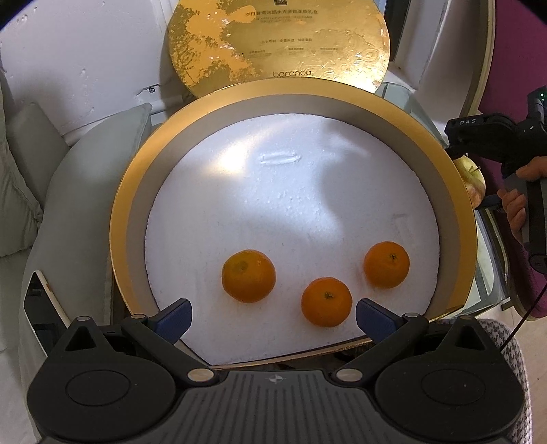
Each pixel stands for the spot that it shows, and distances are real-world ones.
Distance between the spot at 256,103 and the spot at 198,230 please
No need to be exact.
A straight line from the spot at 256,103 to the spot at 198,230 would be 19 cm long.
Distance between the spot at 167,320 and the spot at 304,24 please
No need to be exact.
A straight line from the spot at 167,320 to the spot at 304,24 would be 41 cm long.
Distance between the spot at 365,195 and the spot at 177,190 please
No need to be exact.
A straight line from the spot at 365,195 to the spot at 177,190 would be 22 cm long.
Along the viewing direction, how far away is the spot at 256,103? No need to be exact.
Along the camera's viewing axis, the spot at 256,103 is 31 cm out.
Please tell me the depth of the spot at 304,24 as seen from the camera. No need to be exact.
The depth of the spot at 304,24 is 28 cm.
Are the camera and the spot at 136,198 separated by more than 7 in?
Yes
